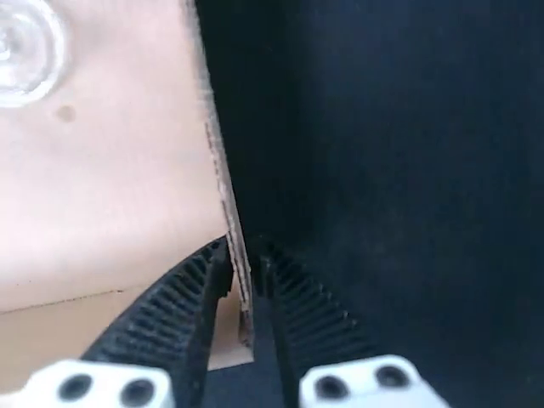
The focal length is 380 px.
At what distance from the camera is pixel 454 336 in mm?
164

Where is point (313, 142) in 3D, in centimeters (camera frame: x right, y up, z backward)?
(1.7, 2.1, -14.3)

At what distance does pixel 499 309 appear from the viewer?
0.161 m

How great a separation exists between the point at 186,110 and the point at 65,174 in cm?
5.4

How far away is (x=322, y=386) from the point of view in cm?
7.6

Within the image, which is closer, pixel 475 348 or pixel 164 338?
pixel 164 338

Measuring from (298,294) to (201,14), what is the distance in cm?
9.8

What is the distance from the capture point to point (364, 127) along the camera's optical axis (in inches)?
5.62

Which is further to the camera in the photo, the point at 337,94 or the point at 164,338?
the point at 337,94

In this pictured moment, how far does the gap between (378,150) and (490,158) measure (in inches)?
1.69

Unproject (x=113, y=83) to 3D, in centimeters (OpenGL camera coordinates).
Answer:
(-5.7, 4.3, -14.4)

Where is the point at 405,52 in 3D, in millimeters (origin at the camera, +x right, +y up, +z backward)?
(49, 52, -138)

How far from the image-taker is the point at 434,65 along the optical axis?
139mm

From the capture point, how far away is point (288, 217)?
0.149 m

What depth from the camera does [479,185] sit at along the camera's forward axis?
149 mm

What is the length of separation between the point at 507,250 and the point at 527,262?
11 millimetres

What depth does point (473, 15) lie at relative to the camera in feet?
0.445

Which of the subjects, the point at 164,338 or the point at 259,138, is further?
the point at 259,138

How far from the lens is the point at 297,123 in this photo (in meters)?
0.141

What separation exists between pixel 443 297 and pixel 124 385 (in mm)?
131
